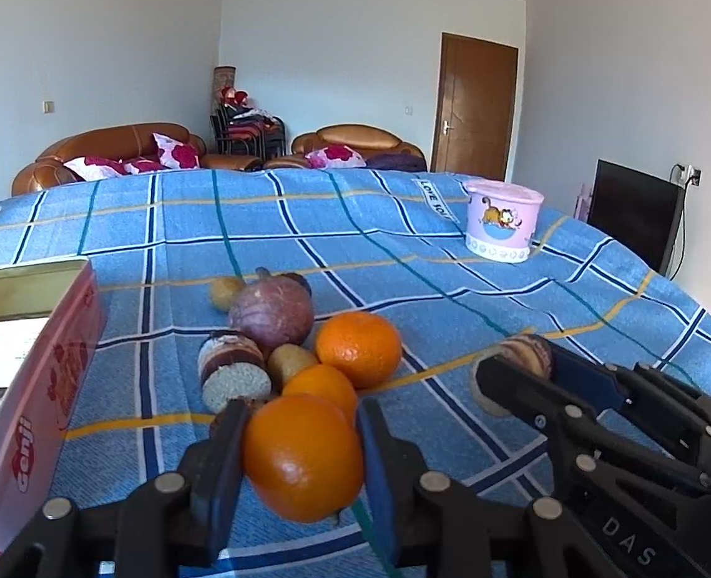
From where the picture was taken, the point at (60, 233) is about 0.3 meters away.
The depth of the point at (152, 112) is 2.9 meters.
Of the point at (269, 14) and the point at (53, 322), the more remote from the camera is the point at (269, 14).
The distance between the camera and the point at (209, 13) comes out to 3.3 meters.
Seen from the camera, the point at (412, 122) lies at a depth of 3.9 meters.
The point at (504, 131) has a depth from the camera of 3.9 meters.
